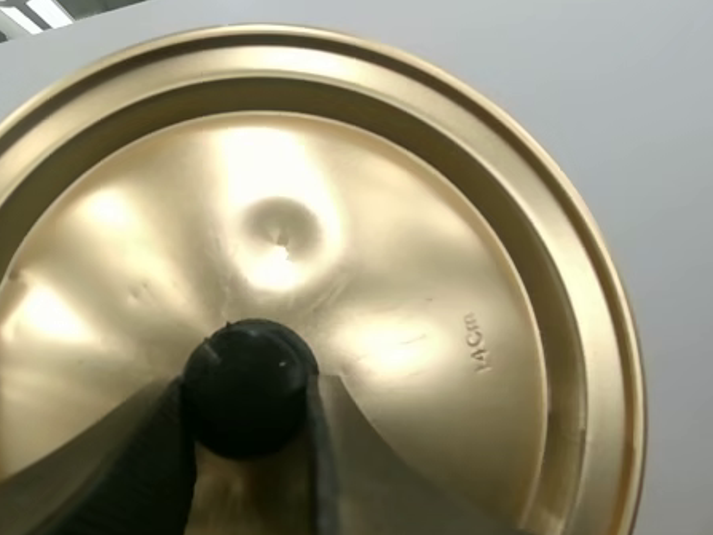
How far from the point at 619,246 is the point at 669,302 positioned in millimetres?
53

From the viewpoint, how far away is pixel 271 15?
1.365ft

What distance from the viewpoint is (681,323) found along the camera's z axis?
17.28 inches

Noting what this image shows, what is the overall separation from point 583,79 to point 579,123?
0.108ft

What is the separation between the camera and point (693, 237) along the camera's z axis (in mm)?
431

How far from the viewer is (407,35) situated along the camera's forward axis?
0.421m

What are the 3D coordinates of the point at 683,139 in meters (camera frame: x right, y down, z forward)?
(0.222, -0.087, 0.431)

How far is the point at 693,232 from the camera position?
431mm

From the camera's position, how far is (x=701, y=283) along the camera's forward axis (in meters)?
0.436

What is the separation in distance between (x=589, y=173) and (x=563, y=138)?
1.18 inches

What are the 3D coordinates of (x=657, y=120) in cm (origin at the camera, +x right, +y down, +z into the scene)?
(20.4, -10.0, 42.9)

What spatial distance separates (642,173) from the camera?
42.5 cm

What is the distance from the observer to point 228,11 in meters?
0.403

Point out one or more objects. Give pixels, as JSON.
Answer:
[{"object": "lid knob", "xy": [249, 376]}]

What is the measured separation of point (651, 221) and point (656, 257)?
0.025 meters
